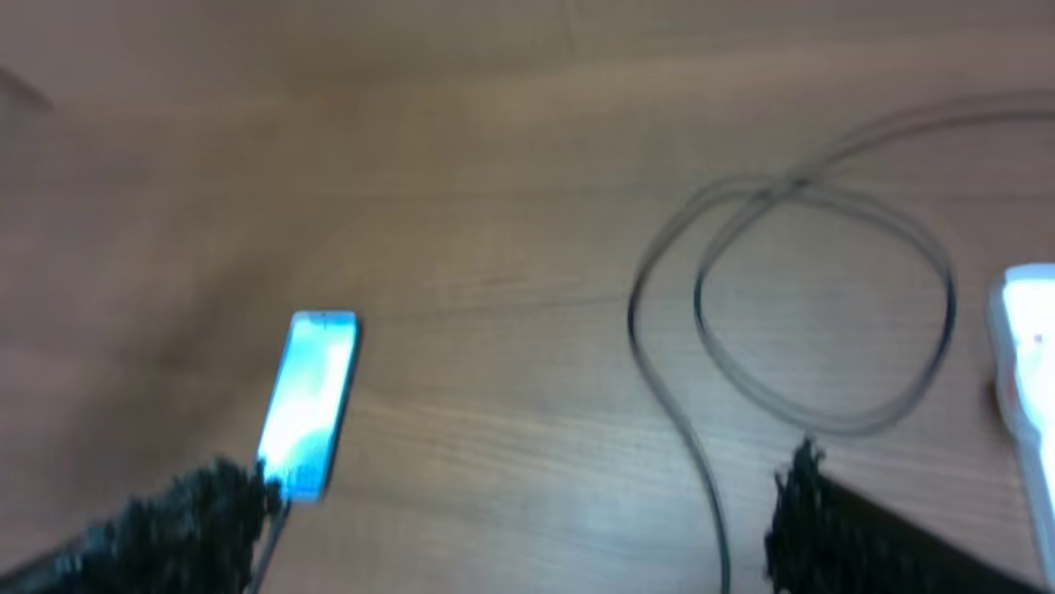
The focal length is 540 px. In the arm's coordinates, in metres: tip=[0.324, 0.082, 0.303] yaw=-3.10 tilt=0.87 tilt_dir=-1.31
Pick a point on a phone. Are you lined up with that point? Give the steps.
Phone: at (317, 370)
Going straight down, the gripper lands at: (636, 521)
Offset right in the picture ~ -0.274 m
Offset up in the picture ~ 0.125 m
Picture right, in the arm's axes = (cos(yaw), sin(yaw)) = (cos(-3.10), sin(-3.10)) = (-0.999, -0.042)
Picture up, in the arm's axes = (-sin(yaw), cos(yaw)) = (0.042, -0.999)
Move = offset right * picture right + offset up * picture up = -0.274 * (-0.999, -0.042) + 0.125 * (0.042, -0.999) = (0.279, -0.113) m
New position = tip + move = (0.324, 0.082) + (0.279, -0.113) = (0.603, -0.031) m
Length of the move = sqrt(0.279**2 + (-0.113)**2) = 0.301 m
Lined up (within 0.02 m)? 0.301 >= 0.02, so no
